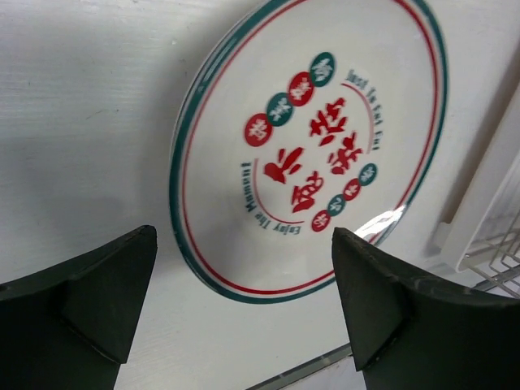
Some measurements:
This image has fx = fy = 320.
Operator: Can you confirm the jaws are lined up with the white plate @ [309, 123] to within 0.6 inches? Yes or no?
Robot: No
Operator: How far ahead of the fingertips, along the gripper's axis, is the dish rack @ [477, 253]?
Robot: 10.9 centimetres
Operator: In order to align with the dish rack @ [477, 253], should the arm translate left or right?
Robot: Right
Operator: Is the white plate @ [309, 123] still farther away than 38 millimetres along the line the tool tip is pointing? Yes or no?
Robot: Yes
